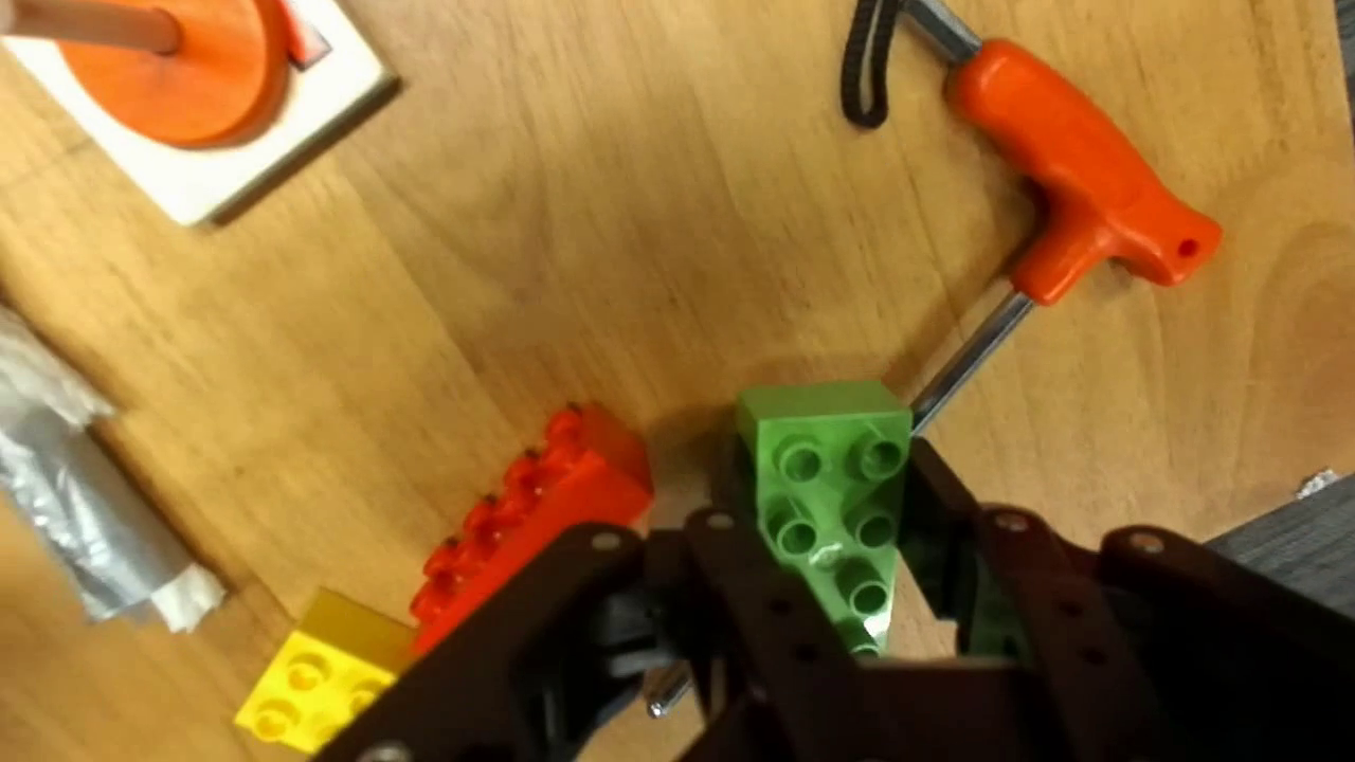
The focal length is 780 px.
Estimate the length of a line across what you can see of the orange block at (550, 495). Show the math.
Physical size ~ 6.2 cm
Endpoints: (425, 574), (640, 439)
Apparent size = sqrt((640 - 425)**2 + (574 - 439)**2) = 254 px
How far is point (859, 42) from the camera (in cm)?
16.6
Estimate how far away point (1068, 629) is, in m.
0.09
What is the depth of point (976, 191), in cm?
18.4
